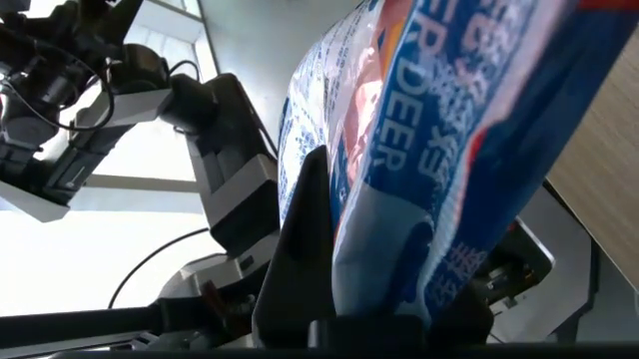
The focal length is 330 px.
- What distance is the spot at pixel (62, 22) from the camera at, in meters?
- 0.411 m
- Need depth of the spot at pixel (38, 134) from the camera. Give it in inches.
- 18.4 in
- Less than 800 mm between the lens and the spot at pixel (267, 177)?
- yes
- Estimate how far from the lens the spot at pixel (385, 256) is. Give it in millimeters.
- 64 mm
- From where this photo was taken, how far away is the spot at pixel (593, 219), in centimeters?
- 28.6 cm
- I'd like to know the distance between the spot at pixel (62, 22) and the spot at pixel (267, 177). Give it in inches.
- 12.8 in
